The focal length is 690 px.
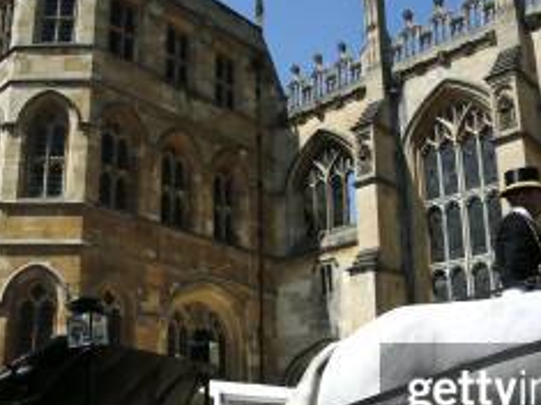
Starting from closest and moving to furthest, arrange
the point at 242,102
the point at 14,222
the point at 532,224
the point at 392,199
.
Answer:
the point at 532,224, the point at 14,222, the point at 392,199, the point at 242,102

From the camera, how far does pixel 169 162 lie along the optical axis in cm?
1960

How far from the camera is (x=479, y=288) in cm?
1727

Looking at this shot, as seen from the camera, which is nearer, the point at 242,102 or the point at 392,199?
the point at 392,199

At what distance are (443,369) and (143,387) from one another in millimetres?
1924

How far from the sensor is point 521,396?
339 centimetres

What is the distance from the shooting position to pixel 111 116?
18.1 meters

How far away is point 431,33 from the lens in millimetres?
20522

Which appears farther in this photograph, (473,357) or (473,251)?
(473,251)

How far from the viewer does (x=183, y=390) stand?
475 cm

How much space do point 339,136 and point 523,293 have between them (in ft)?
59.8

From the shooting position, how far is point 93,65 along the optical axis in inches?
697

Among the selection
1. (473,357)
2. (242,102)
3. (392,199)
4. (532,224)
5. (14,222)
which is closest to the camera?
(473,357)

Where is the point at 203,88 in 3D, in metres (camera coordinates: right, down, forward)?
(-2.06, -3.42, 21.29)

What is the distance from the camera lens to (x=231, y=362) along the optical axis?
62.2 feet

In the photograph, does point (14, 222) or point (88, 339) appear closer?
point (88, 339)

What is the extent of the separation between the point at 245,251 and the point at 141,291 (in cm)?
443

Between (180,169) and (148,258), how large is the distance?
3.56 metres

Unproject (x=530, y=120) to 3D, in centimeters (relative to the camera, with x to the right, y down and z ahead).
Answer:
(620, -191, 1683)

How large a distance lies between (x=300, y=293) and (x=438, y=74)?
24.3ft

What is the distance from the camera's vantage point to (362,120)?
1984cm

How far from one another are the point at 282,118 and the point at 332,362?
19832mm

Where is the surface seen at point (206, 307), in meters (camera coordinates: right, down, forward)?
(-1.80, 2.93, 18.83)
